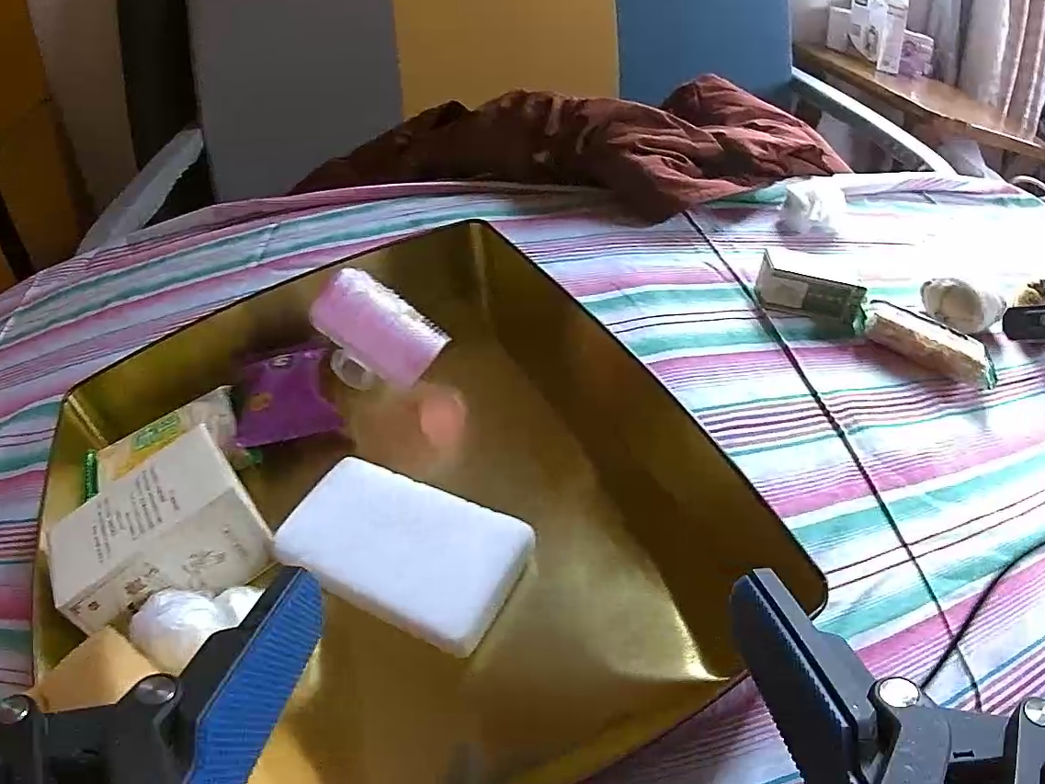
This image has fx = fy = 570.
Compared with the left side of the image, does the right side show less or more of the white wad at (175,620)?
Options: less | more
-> less
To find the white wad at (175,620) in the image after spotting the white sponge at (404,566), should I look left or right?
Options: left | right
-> left
